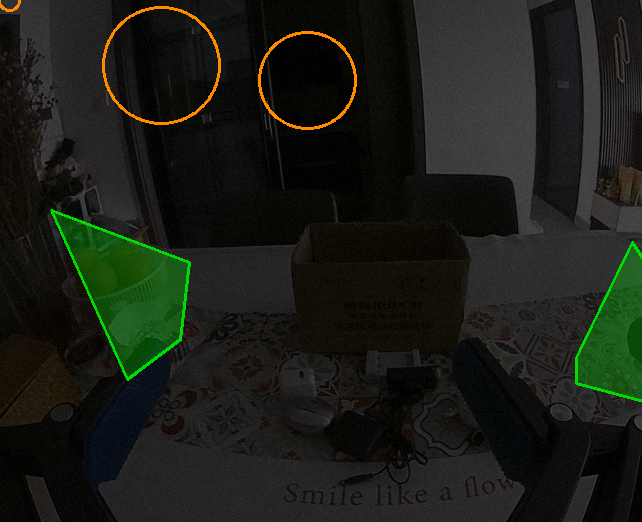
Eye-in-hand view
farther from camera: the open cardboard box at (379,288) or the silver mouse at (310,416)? open cardboard box
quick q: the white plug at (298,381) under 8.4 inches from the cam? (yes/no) No.
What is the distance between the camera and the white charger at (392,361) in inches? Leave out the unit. 18.1
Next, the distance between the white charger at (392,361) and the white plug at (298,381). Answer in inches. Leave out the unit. 5.5
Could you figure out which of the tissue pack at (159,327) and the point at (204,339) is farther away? point at (204,339)
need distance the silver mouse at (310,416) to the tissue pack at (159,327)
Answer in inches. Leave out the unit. 10.5
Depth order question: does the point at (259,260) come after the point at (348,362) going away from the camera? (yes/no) Yes.
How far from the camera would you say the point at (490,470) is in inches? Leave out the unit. 11.3
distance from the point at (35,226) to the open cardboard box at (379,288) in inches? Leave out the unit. 22.1
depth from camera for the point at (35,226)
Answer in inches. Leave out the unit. 16.9
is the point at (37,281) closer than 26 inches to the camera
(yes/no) Yes.
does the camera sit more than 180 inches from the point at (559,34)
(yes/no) No.
